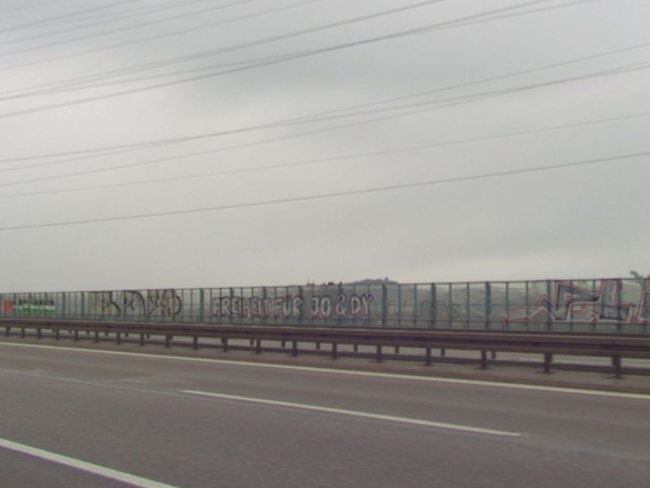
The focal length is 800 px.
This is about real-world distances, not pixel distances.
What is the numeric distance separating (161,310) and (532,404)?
2020 inches

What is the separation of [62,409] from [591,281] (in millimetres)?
27994

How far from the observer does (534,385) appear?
12.5 metres

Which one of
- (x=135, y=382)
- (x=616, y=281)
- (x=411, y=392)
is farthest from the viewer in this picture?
(x=616, y=281)

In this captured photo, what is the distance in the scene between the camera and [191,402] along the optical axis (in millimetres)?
11229

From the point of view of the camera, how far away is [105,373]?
1603 centimetres

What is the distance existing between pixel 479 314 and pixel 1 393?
2907 cm

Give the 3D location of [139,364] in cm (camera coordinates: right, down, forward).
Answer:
(-416, 264, 1835)

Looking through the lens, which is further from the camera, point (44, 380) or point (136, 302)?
point (136, 302)

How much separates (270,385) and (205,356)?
6.47 metres

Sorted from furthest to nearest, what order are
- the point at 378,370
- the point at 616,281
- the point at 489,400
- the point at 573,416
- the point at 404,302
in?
the point at 404,302, the point at 616,281, the point at 378,370, the point at 489,400, the point at 573,416

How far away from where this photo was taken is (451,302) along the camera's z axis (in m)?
40.1

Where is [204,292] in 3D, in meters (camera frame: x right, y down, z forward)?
(-8.13, 3.24, 55.59)

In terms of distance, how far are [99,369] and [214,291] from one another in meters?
38.3

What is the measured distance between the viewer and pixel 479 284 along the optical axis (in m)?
38.9

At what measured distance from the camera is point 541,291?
119 ft

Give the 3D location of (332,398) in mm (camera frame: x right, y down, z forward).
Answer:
(115, 2139, 11409)

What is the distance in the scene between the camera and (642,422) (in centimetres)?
878

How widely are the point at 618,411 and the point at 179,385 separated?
7342 millimetres

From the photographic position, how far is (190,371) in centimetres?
1607

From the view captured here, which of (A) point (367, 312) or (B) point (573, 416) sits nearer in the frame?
(B) point (573, 416)

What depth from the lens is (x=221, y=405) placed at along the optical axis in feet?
35.3

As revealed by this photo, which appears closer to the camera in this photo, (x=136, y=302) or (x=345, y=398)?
(x=345, y=398)
